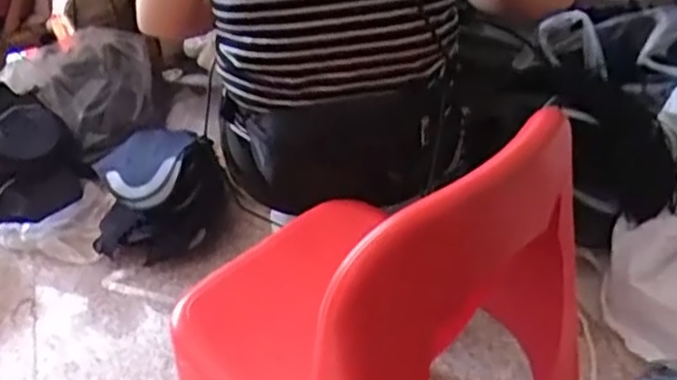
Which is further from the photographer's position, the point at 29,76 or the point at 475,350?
the point at 29,76

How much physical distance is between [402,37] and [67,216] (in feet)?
3.332

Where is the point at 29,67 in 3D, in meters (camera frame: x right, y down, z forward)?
(-0.808, -0.321, 1.788)

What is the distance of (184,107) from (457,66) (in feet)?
3.385

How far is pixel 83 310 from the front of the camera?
4.332ft

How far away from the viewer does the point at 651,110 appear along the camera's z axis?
4.127 feet

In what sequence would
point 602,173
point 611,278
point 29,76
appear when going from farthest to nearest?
point 29,76 → point 602,173 → point 611,278

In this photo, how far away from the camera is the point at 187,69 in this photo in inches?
96.80

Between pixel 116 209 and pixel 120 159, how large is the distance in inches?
4.56

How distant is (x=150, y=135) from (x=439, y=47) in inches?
28.62

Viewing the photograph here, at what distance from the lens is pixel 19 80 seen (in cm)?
178.5

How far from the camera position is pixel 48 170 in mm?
1575

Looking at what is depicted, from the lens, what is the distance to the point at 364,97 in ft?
3.146

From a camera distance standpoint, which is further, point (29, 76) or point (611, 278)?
point (29, 76)

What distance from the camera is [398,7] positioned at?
2.962 ft

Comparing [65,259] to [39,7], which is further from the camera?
[39,7]

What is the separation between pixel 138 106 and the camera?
1.753 m

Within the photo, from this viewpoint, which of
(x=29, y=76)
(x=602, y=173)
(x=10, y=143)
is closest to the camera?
(x=602, y=173)

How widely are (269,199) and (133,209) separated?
1.368ft

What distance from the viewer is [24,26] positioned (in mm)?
1915

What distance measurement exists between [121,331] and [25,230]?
0.406 metres

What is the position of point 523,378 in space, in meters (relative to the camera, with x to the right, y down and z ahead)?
(0.268, 0.275, 1.040)

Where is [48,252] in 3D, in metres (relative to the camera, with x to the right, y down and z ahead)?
(-0.619, 0.134, 1.465)
